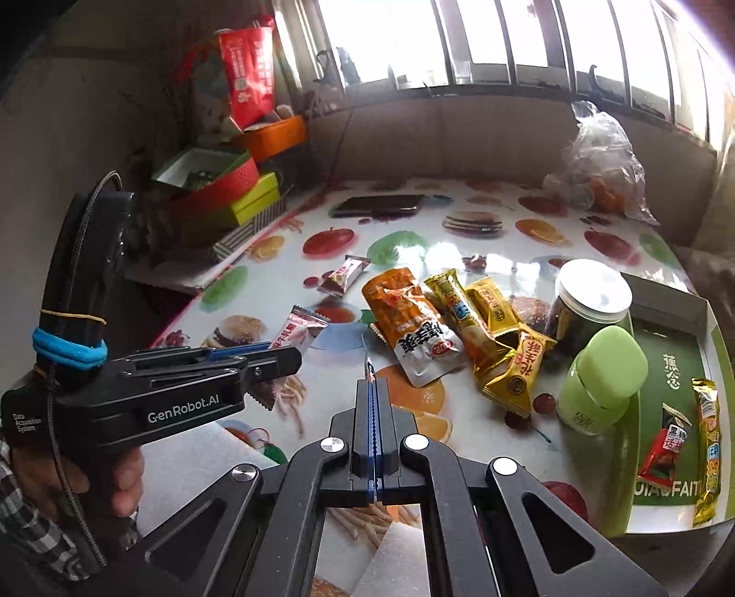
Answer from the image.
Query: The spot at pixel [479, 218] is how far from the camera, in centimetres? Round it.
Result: 40 cm.
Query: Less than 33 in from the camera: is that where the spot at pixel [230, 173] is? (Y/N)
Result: Y.
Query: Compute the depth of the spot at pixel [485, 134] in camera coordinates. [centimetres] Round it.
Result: 49 cm.
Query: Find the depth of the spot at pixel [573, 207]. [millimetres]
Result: 389 mm.
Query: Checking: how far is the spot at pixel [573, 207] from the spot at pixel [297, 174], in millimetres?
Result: 664 mm.
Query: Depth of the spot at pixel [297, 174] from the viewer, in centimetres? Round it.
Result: 69 cm.
